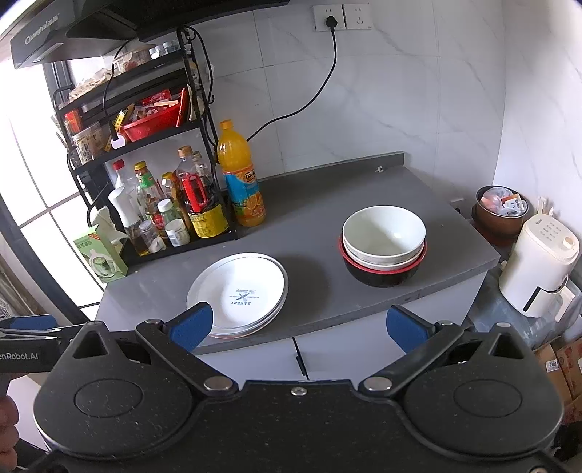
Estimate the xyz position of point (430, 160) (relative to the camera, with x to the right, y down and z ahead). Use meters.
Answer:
(0.502, -0.308, 0.919)

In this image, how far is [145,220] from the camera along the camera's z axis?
65.2cm

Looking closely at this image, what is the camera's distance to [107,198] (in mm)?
701

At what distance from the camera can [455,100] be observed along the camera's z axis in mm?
775

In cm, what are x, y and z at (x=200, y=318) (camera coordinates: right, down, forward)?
(-4.6, 3.6, 11.7)

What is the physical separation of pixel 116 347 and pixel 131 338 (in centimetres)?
1.4

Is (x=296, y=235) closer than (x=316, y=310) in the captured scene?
No

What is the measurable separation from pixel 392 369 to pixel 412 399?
13 millimetres

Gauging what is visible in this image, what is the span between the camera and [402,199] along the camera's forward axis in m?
0.729

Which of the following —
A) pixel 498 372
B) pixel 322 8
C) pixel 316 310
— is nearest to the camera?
pixel 498 372

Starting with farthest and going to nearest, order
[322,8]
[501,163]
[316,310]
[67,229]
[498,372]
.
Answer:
[501,163] → [67,229] → [322,8] → [316,310] → [498,372]

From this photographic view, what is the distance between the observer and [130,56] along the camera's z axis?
432mm

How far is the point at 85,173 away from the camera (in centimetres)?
58.0

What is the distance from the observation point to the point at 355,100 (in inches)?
29.13

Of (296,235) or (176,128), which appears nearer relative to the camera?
(176,128)

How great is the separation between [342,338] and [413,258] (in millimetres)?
234

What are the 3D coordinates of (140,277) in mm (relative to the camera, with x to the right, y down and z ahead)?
(-433, 98, 642)

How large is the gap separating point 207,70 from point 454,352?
77.4 centimetres

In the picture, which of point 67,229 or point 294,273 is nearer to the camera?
point 294,273

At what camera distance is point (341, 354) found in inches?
23.36

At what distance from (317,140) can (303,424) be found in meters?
0.835

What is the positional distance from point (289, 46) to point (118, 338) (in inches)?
30.84

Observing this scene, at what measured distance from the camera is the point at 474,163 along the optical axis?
37.88 inches
